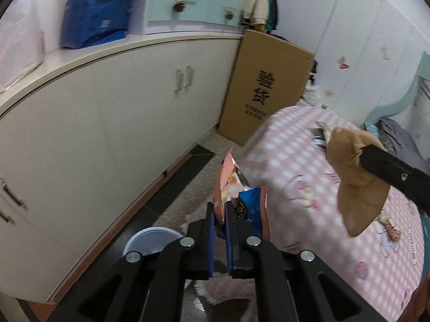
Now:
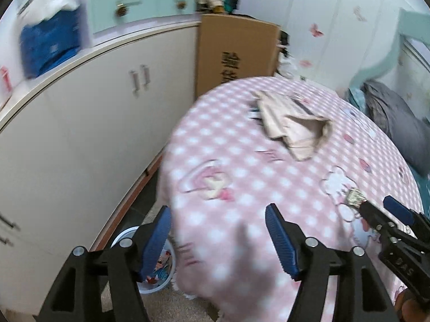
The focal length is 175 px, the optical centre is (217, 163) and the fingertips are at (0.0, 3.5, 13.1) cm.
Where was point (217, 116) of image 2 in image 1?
[292, 138]
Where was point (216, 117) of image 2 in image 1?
[292, 138]
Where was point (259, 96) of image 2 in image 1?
[322, 127]
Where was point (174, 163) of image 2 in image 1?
[273, 174]
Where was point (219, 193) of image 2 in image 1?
[311, 203]
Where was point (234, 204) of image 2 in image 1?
[322, 212]
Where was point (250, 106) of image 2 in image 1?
[313, 133]
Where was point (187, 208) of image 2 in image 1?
[294, 213]
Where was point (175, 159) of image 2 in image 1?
[273, 170]
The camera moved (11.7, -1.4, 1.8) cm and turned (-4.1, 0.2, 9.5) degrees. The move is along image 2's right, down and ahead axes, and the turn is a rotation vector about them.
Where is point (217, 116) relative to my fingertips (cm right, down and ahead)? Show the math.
Match in image 1: (292, 138)
Lens distortion: too large to triangulate
Estimated depth ≈ 25.5 cm
Right of the camera = (x − centre x) × depth / focal length = (217 − 217) × 25.5 / 175 = 0.0 cm
Down from the camera = (y − centre y) × depth / focal length = (116 − 163) × 25.5 / 175 = -6.8 cm
Offset = (right, down, depth) − fingertips = (0.0, -6.8, 25.5) − (0.0, 3.5, 13.1) = (0.0, -10.3, 12.4) cm
Between the fingers? no
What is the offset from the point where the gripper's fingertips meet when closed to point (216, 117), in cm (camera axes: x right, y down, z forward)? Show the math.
Match in image 1: (292, 138)
Lens distortion: too large to triangulate
Estimated depth ≈ 25.3 cm
Right of the camera ≈ -0.2 cm
Down from the camera ≈ -6.8 cm
Offset = (right, down, depth) − fingertips = (-0.2, -6.8, 25.3) − (0.0, 3.5, 13.1) = (-0.2, -10.3, 12.2) cm
Between the fingers? no
